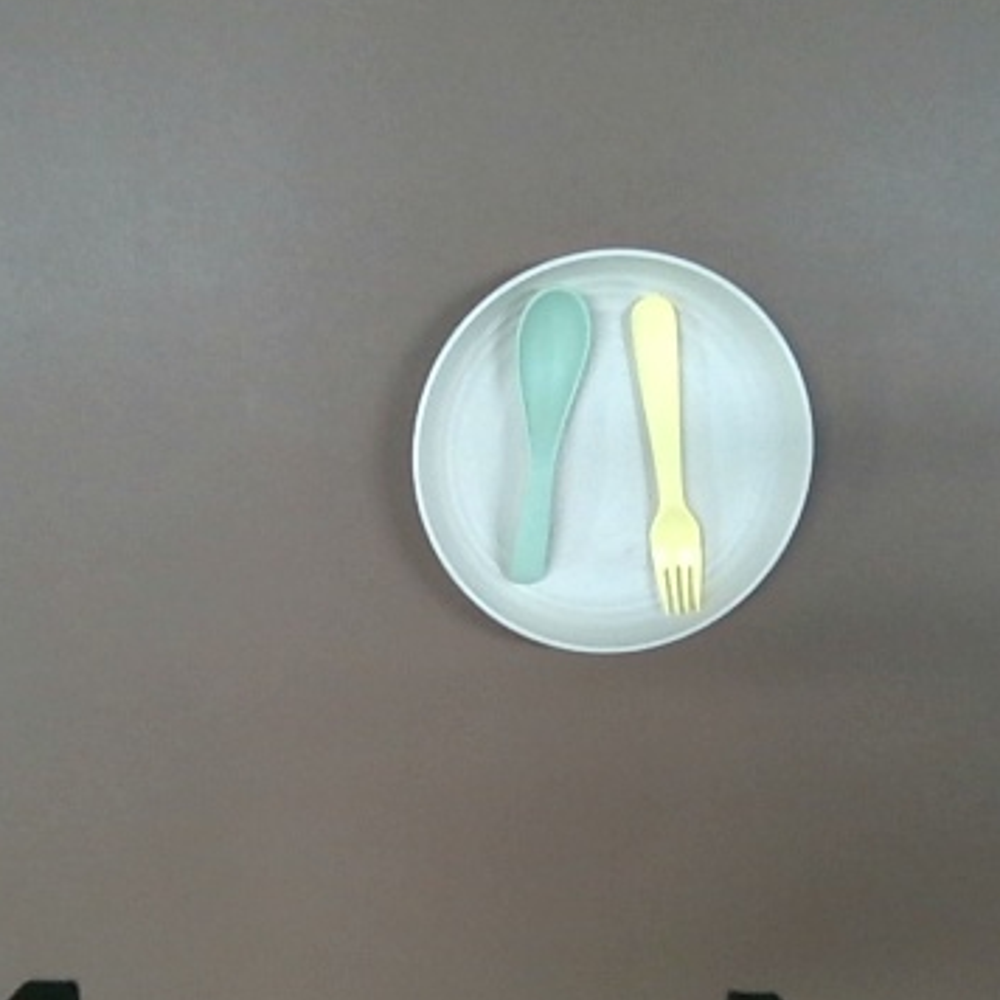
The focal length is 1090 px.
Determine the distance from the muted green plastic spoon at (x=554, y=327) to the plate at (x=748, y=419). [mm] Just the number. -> 112
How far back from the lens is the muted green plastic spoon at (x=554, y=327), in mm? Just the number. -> 526
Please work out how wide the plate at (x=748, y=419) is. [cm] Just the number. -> 19.9
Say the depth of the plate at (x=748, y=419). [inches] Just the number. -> 21.8
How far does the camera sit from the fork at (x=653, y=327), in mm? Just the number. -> 535
